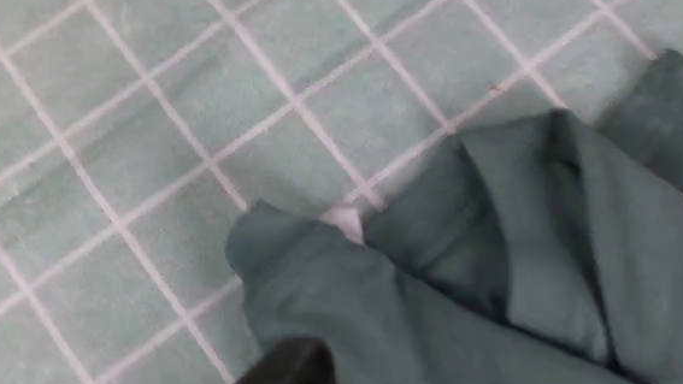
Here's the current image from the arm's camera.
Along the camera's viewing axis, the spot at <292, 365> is 0.108 m out.
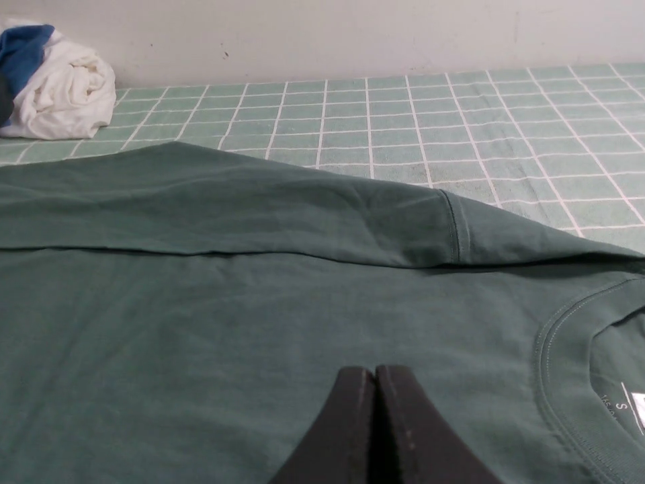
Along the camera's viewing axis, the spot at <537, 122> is 0.591 m out.
